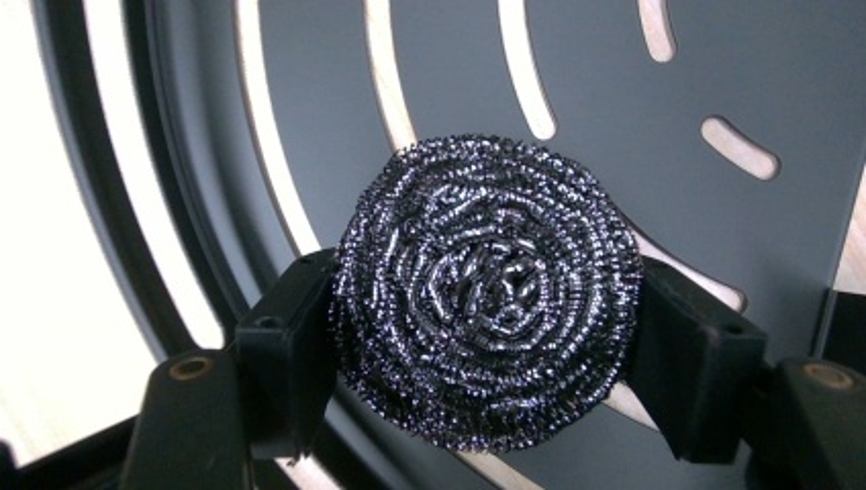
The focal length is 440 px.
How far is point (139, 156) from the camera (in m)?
0.141
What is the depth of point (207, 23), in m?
0.136
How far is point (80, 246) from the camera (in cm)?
14.5
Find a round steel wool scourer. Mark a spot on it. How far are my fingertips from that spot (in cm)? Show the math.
Where the fingertips would meet: pixel (467, 279), depth: about 11.2 cm
Round steel wool scourer: pixel (489, 274), depth: about 6.2 cm
Ahead = object depth - fingertip depth = 6.2 - 11.2 = -5.0 cm
Right of the fingertips: about -0.1 cm
Down from the fingertips: about -0.4 cm
Straight-line distance = sqrt(ahead^2 + right^2 + down^2) = sqrt((-5.0)^2 + (-0.1)^2 + (-0.4)^2) = 5.0 cm
